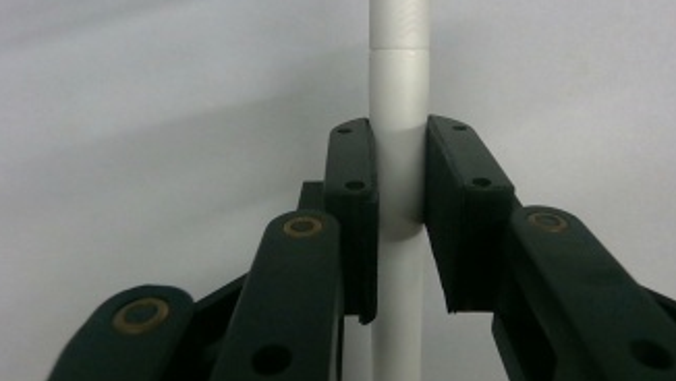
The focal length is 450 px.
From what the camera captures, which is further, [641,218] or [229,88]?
[641,218]

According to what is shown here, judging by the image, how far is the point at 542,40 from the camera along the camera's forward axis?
0.140m

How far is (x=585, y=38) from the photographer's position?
141mm

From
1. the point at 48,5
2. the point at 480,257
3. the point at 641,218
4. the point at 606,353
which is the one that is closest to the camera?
the point at 606,353

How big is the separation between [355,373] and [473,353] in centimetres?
4.1

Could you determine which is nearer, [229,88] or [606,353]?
[606,353]

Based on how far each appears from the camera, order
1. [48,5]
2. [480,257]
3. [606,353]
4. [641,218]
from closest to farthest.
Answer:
[606,353], [480,257], [48,5], [641,218]

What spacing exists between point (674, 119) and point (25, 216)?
0.676ft

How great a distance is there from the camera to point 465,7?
136mm

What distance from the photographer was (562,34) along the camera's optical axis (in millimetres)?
140

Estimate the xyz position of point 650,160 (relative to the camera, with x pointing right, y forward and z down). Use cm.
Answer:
(10.9, 14.9, -1.0)

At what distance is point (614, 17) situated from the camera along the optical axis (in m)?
0.141

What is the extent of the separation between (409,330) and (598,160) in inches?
3.63

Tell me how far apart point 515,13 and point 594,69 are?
0.033m

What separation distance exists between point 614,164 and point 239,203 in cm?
12.5

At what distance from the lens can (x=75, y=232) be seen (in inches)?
5.13

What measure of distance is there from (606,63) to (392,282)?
10.7cm

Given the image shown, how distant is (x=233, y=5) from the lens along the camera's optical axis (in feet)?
0.420

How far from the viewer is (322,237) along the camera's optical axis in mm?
70

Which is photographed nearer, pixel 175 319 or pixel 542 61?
pixel 175 319

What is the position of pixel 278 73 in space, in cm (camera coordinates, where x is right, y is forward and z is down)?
(-1.7, 13.2, -3.4)

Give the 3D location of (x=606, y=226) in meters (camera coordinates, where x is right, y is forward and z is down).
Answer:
(0.093, 0.150, 0.013)

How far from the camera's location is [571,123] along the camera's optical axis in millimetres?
144
